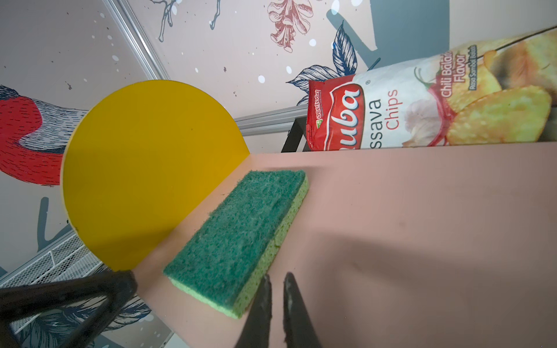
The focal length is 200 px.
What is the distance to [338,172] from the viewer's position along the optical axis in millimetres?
191

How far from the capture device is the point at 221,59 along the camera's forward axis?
1.457ft

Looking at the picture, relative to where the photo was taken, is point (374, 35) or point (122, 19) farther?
point (122, 19)

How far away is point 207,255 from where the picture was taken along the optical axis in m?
0.14

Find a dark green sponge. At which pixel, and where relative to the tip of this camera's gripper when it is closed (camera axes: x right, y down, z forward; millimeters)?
(241, 235), offset (-25, -8, 45)

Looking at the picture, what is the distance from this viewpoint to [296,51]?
356mm

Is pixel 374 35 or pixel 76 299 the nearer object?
pixel 76 299

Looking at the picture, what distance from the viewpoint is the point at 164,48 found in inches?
20.00

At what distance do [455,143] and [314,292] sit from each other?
20.0 centimetres

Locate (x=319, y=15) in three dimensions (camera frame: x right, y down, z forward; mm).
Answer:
(66, -231, 309)

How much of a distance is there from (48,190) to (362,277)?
0.62 m

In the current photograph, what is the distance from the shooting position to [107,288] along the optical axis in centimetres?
12.3

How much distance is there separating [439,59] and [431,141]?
0.08m

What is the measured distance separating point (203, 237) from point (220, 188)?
0.351 ft

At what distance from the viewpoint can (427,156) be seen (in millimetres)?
166

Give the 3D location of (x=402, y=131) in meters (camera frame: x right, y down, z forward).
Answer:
(0.144, -0.043, 0.226)

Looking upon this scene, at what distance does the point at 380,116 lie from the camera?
0.24 metres

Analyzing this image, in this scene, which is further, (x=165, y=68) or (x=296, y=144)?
(x=165, y=68)
